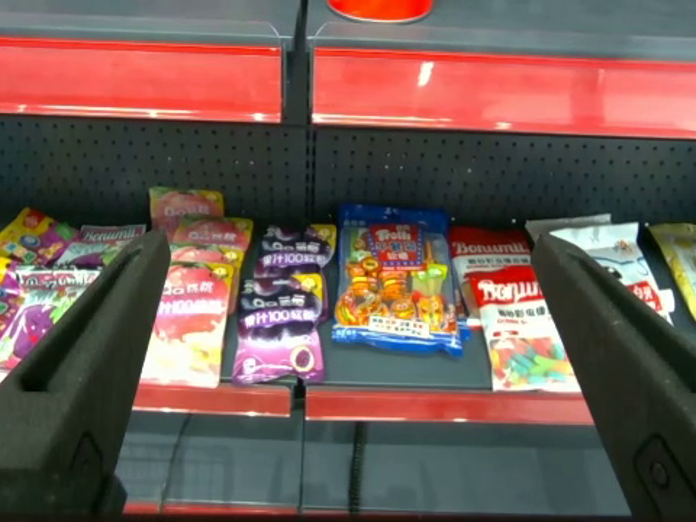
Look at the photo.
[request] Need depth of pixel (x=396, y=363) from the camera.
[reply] Looks like 0.577 meters.
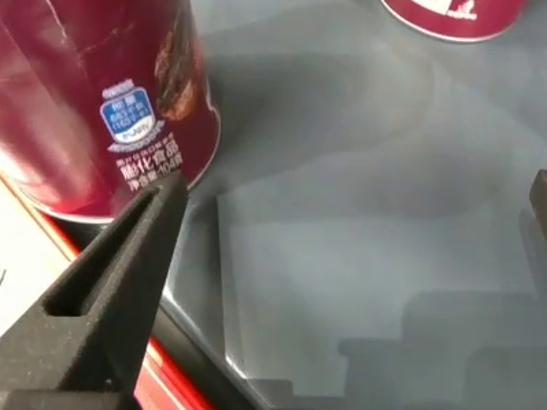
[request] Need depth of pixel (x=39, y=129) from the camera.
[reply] Looks like 0.102 meters.
